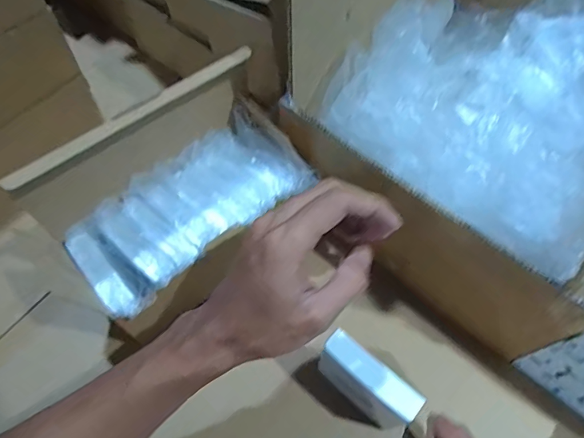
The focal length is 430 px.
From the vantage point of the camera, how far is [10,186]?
292 mm

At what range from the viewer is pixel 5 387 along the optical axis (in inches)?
15.81

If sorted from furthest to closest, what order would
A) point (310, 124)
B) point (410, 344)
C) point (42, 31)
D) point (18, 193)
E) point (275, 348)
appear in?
point (42, 31), point (410, 344), point (310, 124), point (18, 193), point (275, 348)

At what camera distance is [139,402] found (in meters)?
0.279

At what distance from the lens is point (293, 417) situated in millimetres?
399

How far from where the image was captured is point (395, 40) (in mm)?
418

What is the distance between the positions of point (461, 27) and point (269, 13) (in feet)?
0.796

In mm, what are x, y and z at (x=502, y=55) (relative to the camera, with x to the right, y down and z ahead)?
(221, -172, 449)

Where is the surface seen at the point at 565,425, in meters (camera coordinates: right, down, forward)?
(0.258, 0.195, 0.401)

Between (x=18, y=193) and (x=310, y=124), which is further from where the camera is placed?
(x=310, y=124)

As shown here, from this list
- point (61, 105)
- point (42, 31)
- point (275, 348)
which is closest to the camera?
point (275, 348)

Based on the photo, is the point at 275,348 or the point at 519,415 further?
the point at 519,415

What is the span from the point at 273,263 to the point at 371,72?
236 millimetres

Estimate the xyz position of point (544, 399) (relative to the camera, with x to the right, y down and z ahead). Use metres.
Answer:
(0.247, 0.176, 0.415)

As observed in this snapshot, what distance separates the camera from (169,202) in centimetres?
39.3

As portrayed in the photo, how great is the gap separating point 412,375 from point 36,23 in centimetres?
55.3

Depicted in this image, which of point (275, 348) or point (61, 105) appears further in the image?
point (61, 105)

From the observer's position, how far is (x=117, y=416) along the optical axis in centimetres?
27.8

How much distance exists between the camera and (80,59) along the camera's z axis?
602mm

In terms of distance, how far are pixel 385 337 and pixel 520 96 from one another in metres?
0.286

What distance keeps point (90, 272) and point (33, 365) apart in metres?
0.128

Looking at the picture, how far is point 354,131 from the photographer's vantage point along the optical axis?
0.364m

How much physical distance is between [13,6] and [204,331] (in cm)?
41.4
